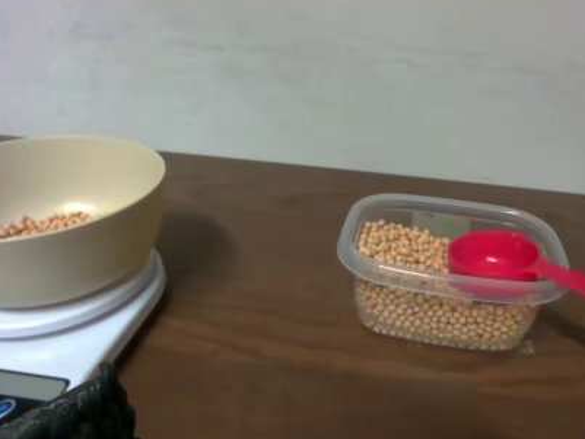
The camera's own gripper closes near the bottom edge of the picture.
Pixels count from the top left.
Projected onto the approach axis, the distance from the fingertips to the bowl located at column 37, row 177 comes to 29.4 cm.
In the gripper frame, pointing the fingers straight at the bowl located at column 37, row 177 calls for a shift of 25.9 cm left and 3.6 cm down.
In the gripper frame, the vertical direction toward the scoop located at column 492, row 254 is down.
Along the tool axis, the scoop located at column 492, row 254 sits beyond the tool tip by 25.0 cm.
